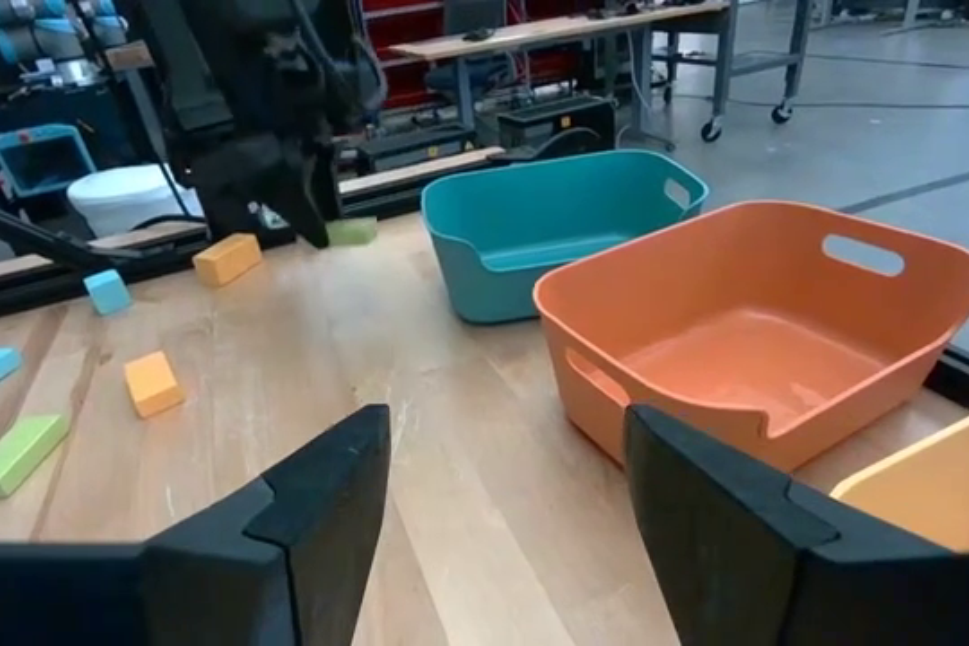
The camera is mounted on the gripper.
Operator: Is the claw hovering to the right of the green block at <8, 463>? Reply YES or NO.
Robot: YES
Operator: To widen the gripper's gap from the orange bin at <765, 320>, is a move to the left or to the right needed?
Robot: left
